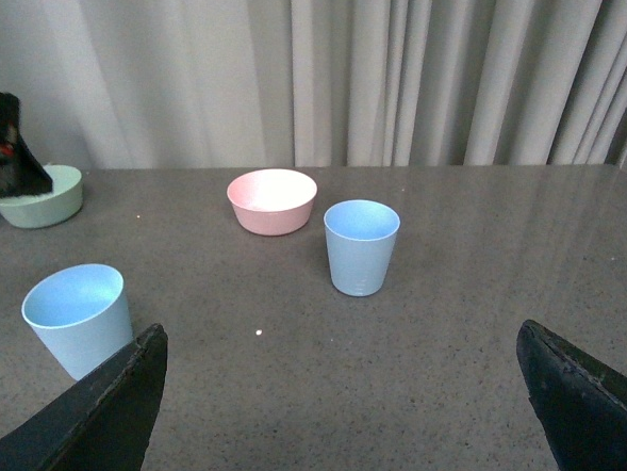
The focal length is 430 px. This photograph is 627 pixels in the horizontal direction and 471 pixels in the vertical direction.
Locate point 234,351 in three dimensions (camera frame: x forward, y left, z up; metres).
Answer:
(0.393, 0.073, -0.108)

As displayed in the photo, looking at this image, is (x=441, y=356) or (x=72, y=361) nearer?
(x=72, y=361)

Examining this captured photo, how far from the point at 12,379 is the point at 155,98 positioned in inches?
18.85

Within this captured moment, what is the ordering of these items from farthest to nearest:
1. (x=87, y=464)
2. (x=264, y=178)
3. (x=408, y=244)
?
1. (x=264, y=178)
2. (x=408, y=244)
3. (x=87, y=464)

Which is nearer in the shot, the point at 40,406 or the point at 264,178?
the point at 40,406

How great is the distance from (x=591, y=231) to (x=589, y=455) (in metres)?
0.589

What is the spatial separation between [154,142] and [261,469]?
589 millimetres

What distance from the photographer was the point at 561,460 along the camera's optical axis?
0.086m

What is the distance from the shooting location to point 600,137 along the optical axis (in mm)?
717

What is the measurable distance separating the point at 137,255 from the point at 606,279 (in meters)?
0.554

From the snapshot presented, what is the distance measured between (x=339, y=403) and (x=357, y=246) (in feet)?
0.469

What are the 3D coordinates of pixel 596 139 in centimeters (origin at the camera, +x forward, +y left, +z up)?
(71.9, -47.8, 16.3)

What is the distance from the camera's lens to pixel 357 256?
0.418 metres

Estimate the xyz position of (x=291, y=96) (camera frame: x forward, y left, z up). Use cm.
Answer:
(68.4, 3.6, 22.4)

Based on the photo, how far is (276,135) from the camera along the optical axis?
28.07 inches

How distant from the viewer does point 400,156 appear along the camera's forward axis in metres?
0.733

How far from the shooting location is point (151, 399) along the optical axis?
0.290 feet

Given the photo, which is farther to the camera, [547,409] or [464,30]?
[464,30]

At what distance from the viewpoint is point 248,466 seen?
0.993ft

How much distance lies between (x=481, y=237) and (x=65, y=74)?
67.0 cm

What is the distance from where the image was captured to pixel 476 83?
70.5cm

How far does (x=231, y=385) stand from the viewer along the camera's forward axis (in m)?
0.361

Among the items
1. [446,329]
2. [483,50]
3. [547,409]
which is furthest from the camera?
[483,50]
